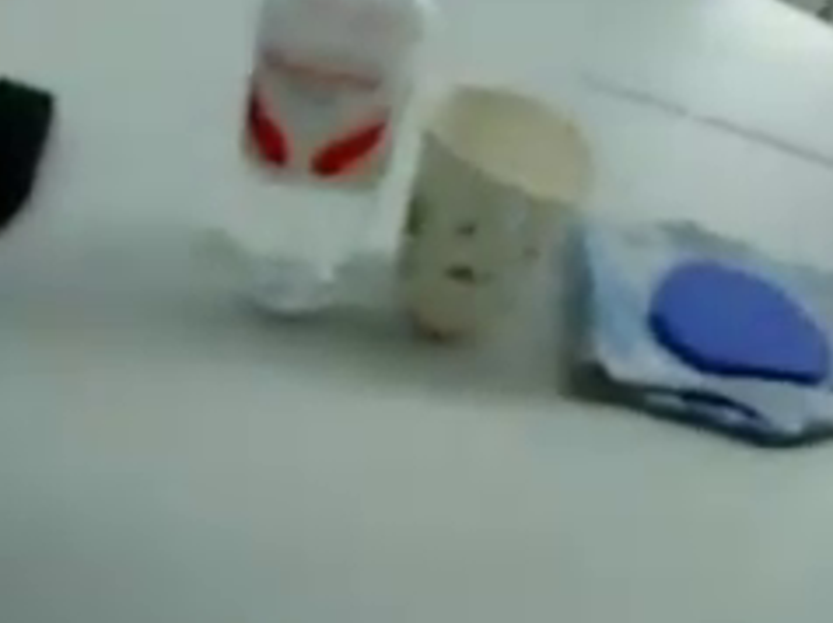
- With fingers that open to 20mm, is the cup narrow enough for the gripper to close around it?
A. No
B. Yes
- A
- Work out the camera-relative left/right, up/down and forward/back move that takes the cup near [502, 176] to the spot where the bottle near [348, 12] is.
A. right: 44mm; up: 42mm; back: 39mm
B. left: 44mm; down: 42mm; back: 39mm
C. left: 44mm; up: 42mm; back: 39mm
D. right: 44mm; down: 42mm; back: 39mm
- C
